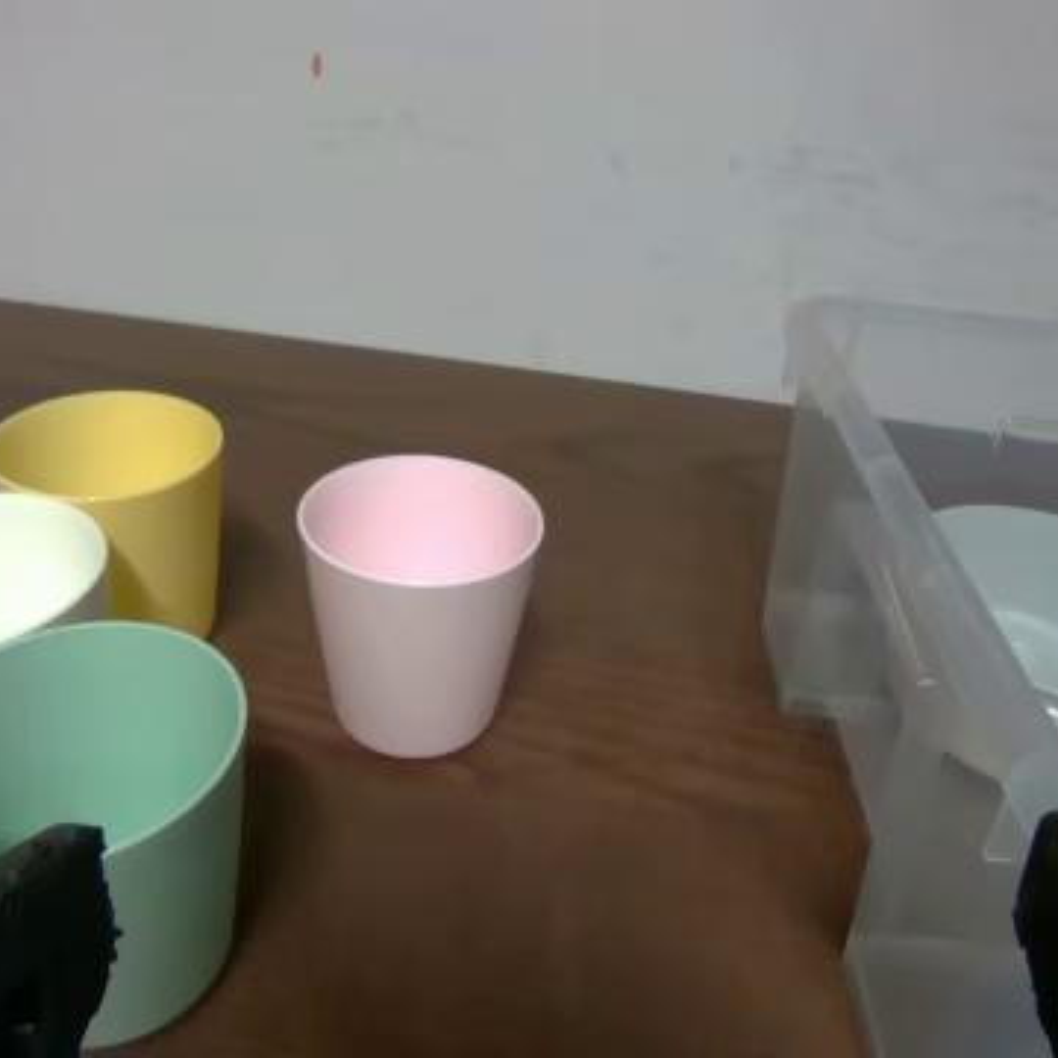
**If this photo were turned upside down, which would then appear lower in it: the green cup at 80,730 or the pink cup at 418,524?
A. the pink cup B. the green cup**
A

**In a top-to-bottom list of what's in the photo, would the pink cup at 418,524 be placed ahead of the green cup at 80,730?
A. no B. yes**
B

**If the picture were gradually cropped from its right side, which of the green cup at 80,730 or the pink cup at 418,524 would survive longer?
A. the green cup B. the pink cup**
A

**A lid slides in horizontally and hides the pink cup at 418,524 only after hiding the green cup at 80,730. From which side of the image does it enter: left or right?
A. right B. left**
B

